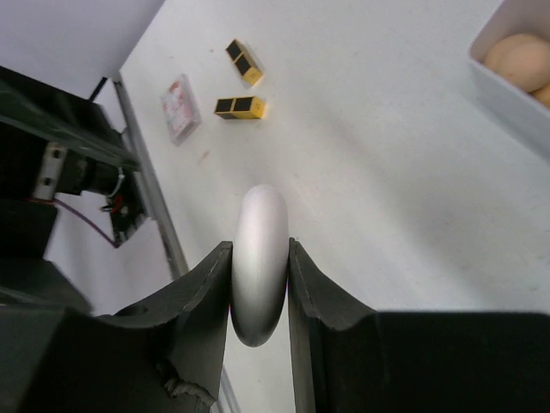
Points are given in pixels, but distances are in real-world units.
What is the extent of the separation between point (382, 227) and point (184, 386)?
28.4 cm

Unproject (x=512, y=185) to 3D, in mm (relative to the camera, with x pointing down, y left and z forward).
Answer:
(-21, -190, 266)

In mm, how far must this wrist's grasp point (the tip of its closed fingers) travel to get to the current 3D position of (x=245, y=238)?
26

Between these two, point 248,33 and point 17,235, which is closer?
point 17,235

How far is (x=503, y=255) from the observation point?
0.857 feet

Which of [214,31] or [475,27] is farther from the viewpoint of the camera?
[214,31]

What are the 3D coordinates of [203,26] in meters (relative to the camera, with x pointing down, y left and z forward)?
(-0.325, 0.127, 0.587)

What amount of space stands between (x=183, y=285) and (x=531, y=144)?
292 millimetres

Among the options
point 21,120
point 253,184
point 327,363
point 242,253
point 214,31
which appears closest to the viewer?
point 327,363

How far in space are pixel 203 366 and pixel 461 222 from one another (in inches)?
10.59

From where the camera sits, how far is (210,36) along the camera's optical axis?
568 mm

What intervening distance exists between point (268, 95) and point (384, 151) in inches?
7.51

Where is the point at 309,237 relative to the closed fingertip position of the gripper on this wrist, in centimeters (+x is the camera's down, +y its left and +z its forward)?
(1.1, -4.4, 22.1)

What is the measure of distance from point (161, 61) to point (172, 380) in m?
0.702

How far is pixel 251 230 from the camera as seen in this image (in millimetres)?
125

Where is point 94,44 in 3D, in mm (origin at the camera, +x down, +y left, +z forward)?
(-364, 395, 725)

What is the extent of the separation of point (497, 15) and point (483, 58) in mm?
28

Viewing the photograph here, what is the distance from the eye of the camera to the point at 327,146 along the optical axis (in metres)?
0.380

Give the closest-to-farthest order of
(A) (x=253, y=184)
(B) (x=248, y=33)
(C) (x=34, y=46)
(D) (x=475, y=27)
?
1. (D) (x=475, y=27)
2. (A) (x=253, y=184)
3. (B) (x=248, y=33)
4. (C) (x=34, y=46)

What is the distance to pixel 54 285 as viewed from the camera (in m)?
0.198

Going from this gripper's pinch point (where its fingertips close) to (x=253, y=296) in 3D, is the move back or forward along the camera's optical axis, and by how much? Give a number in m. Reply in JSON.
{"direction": "back", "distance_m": 0.033}

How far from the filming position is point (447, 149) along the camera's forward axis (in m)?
0.302

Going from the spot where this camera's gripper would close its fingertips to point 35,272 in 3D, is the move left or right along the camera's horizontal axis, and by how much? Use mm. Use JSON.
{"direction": "left", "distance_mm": 141}

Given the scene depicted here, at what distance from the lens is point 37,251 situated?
0.758 ft

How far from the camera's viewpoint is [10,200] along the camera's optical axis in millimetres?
213

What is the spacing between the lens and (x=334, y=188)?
1.194 ft
